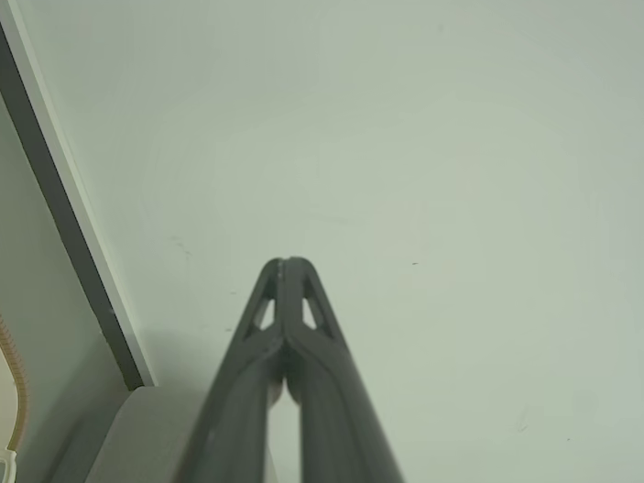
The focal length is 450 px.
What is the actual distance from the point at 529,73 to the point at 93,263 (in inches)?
27.39

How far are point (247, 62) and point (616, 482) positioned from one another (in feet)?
3.353

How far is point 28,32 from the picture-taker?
1.805 feet

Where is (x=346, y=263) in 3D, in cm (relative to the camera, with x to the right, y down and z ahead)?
(4.1, 3.7, 71.3)

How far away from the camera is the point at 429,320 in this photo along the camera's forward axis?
75.5 cm

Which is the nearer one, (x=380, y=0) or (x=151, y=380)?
(x=380, y=0)

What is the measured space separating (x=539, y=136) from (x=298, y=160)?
0.316 meters

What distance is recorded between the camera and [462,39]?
1.828 feet

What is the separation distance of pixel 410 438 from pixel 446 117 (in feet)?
2.075

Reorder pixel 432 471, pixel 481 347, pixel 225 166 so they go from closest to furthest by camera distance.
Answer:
pixel 225 166
pixel 481 347
pixel 432 471

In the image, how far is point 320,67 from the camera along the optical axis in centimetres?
57.6

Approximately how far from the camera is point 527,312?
0.736 metres

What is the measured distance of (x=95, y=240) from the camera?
70.1cm

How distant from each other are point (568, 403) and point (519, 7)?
2.172ft

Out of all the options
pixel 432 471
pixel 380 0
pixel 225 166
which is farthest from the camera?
pixel 432 471

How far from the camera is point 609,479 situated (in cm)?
88.6

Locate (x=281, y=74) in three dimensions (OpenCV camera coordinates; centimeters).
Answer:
(-5.0, -21.3, 58.1)

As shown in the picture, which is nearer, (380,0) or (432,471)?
(380,0)

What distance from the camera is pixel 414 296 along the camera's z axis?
2.412ft

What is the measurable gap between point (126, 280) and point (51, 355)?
0.167 m

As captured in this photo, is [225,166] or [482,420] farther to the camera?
[482,420]

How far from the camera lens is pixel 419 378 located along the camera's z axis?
81.9 centimetres

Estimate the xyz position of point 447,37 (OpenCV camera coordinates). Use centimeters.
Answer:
(15.1, -24.3, 55.6)
